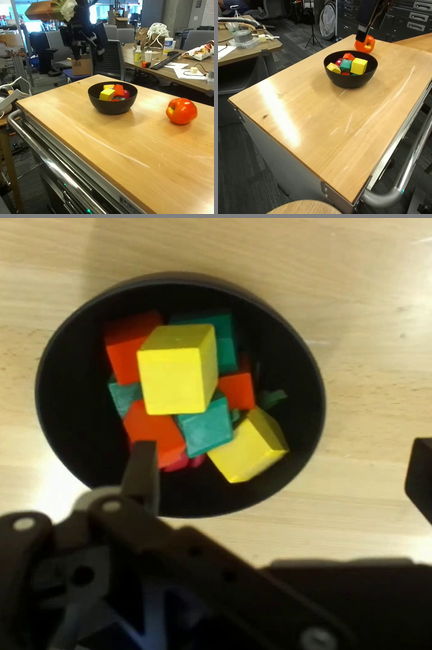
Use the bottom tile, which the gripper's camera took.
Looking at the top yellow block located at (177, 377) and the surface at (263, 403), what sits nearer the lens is the top yellow block located at (177, 377).
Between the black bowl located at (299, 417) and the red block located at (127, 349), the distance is 11cm.
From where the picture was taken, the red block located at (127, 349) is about 26cm away.
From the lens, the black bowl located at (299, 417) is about 28cm away.
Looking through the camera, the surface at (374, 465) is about 38cm away.
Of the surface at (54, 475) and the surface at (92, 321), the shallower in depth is the surface at (92, 321).
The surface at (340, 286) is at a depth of 29cm.
